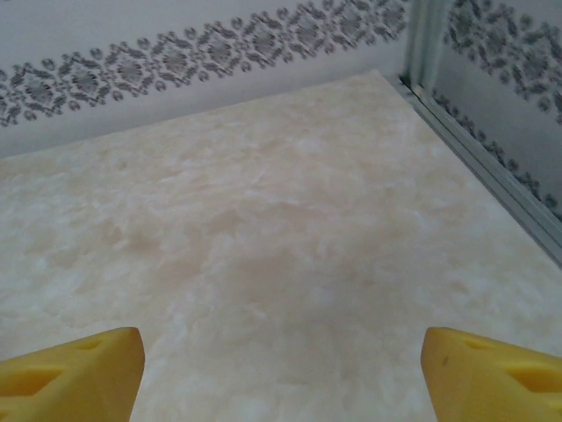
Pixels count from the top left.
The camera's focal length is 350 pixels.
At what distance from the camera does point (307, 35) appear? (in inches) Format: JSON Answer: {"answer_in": 18.2}
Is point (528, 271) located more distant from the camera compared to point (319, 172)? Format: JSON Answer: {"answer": false}
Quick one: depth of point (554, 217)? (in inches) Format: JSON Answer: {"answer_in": 13.2}
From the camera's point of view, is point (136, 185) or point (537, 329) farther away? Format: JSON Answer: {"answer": "point (136, 185)"}
